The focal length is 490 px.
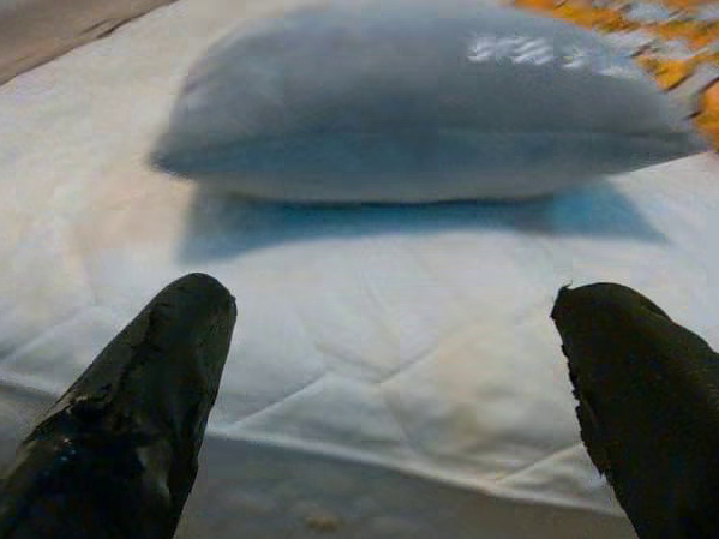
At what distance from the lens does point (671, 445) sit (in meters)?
0.07

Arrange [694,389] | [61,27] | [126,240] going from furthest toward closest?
[61,27] → [126,240] → [694,389]

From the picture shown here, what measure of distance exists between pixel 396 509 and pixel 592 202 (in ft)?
1.09

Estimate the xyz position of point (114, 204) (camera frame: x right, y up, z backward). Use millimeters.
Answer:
(-214, 56, -425)

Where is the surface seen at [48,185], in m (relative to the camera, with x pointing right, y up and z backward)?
(-0.282, 0.076, -0.440)

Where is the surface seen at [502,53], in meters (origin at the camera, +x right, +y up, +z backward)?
(0.102, 0.154, -0.345)

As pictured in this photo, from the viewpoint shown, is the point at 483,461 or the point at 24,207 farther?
the point at 24,207

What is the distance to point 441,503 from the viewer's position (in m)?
0.38

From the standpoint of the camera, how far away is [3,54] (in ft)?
2.18

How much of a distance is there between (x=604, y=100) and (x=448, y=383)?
0.765ft

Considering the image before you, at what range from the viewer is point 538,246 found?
0.41 meters

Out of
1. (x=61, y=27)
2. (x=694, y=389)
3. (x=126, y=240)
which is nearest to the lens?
(x=694, y=389)

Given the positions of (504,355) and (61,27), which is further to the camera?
(61,27)

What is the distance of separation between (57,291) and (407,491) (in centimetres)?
30.5

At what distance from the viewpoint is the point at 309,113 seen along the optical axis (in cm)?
33.0

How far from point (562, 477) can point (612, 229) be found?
0.22 metres

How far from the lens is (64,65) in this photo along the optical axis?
2.246 ft

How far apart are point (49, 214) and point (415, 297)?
1.033 feet

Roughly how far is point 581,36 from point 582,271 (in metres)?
0.18

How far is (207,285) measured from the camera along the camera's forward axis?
9.4 centimetres

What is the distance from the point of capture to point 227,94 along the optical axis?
1.070 ft

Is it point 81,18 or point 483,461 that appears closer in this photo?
point 483,461

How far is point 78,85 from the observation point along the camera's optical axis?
0.63 metres
